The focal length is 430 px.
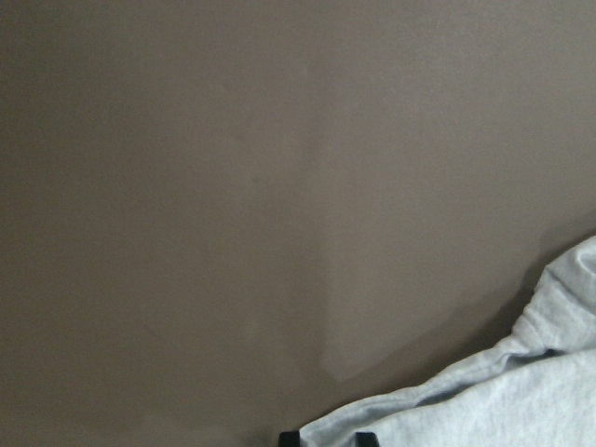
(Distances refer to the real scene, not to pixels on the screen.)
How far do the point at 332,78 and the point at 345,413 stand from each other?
0.127 meters

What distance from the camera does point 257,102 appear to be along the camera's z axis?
0.482 ft

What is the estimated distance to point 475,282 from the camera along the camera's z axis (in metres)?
0.186

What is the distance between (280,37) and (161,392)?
12.8 centimetres

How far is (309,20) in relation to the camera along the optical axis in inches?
5.84

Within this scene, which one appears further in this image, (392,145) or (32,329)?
(392,145)

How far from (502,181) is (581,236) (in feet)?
0.189

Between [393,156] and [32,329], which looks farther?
[393,156]

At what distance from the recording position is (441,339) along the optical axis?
7.22 inches

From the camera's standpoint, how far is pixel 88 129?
133 mm

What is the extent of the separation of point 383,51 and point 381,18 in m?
0.012

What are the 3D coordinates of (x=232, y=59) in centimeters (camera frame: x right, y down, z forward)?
(-2.2, -5.5, 14.4)

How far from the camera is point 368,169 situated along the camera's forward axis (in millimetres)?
161

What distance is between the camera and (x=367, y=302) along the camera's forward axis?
168 mm

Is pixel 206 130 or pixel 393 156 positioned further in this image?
pixel 393 156

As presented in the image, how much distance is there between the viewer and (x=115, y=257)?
14.0 centimetres

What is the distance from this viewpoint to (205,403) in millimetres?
154

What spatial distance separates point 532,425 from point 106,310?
179 millimetres

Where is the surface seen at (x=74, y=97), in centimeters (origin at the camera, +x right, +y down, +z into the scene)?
(-6.8, -3.9, 13.1)

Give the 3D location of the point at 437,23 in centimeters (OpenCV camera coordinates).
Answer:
(5.2, -7.6, 16.3)

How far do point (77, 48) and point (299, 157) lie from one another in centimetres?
7.6
